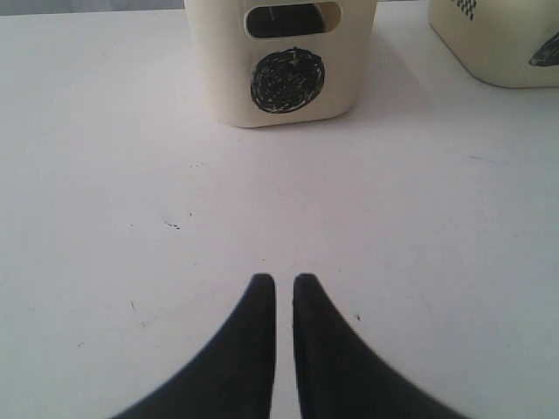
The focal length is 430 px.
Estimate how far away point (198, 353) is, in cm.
7.8
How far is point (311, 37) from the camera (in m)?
0.35
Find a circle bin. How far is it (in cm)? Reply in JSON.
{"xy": [282, 61], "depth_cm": 36.0}
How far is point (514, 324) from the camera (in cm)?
25.9
